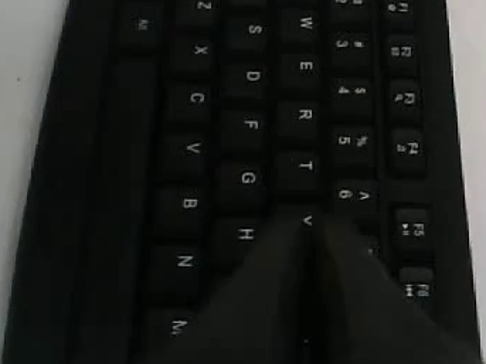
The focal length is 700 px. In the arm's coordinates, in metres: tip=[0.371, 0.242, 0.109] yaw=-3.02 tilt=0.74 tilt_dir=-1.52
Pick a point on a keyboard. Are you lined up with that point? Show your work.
Keyboard: at (254, 58)
Spot straight below the gripper: (268, 338)
Error right in the image ≈ -0.009 m
Error up in the image ≈ 0.094 m
Image right, in the arm's axes = (cos(yaw), sin(yaw)) = (cos(-3.02), sin(-3.02)) = (-0.993, -0.121)
Image up, in the arm's axes = (-sin(yaw), cos(yaw)) = (0.121, -0.993)
Move = error right × image right + error up × image up = -0.009 × (-0.993, -0.121) + 0.094 × (0.121, -0.993) = (0.020, -0.092) m
Goal = tip + move = (0.371, 0.242) + (0.020, -0.092) = (0.391, 0.150) m
Distance to move = √(0.020² + (-0.092)²) = 0.094 m
Lined up (within 0.02 m)? 0.094 ≥ 0.02, so no
